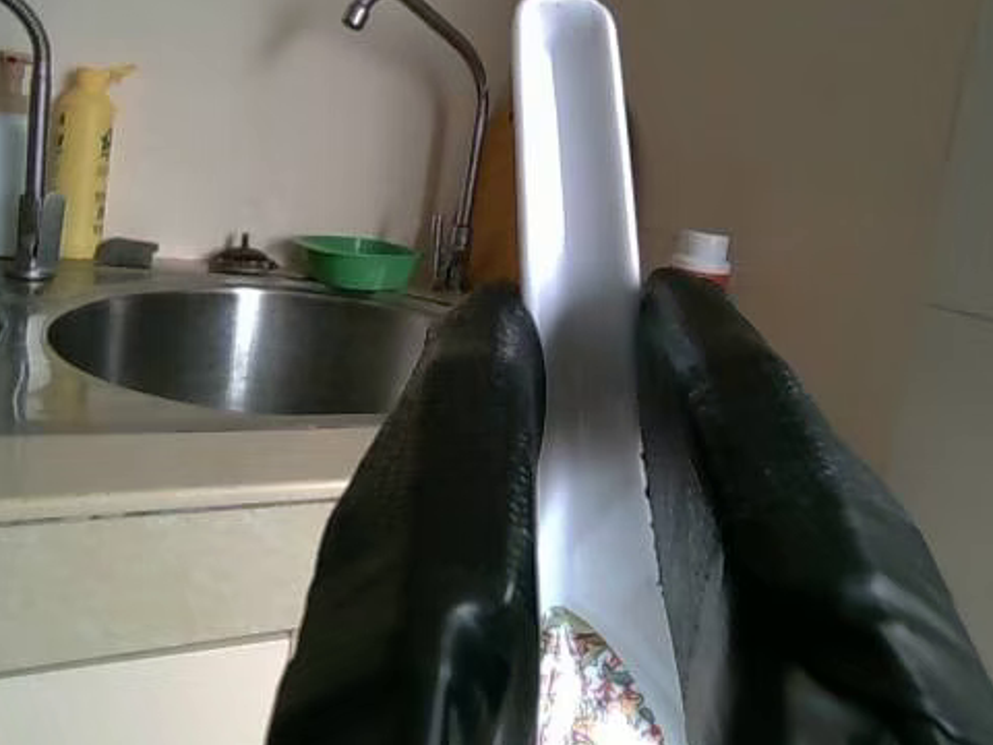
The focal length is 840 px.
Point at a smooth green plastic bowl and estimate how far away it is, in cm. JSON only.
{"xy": [344, 261], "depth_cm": 87.4}
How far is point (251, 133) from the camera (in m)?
0.918
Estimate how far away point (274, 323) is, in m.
0.850
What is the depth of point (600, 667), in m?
0.096
